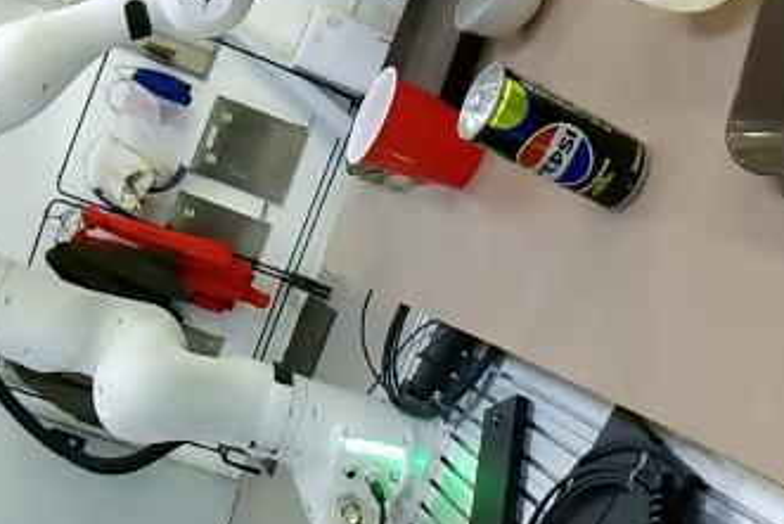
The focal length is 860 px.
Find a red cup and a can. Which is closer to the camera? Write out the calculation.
Red cup: pixel (408, 126), depth ≈ 75.4 cm
Can: pixel (522, 122), depth ≈ 47.7 cm
Depths: 47.7 < 75.4
Answer: can
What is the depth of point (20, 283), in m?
0.926
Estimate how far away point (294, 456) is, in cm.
105.0
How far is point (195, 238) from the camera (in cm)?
473.8
